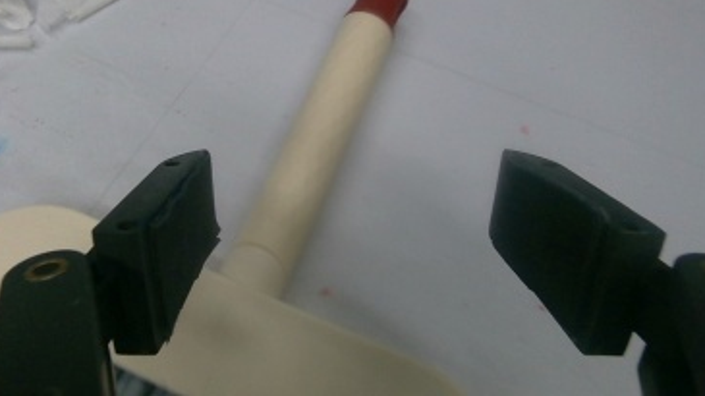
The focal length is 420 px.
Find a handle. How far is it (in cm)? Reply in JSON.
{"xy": [261, 257], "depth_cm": 13.7}
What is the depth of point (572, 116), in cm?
18.2
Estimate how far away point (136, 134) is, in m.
0.160
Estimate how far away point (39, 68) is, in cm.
16.9
